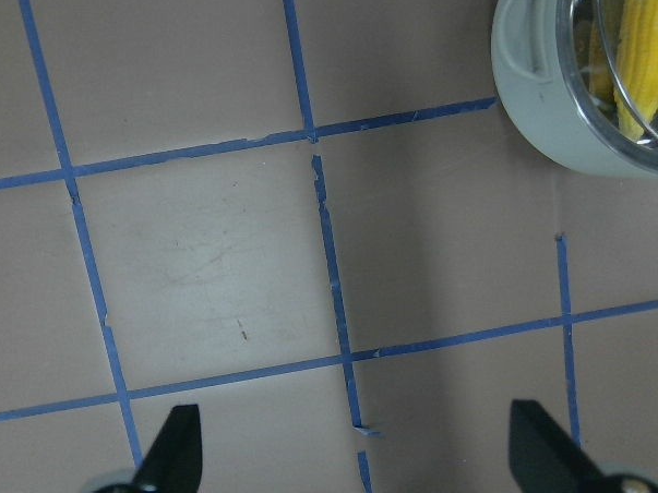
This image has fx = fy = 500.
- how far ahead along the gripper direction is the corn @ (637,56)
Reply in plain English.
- The forward offset of the corn @ (637,56) from the gripper's fingertips along the approach axis is 27.3 centimetres.
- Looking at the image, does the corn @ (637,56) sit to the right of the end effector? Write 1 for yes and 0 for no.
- 1
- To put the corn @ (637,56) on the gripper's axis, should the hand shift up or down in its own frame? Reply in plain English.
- In the gripper's own frame, pointing straight at the corn @ (637,56) requires the gripper to move up.
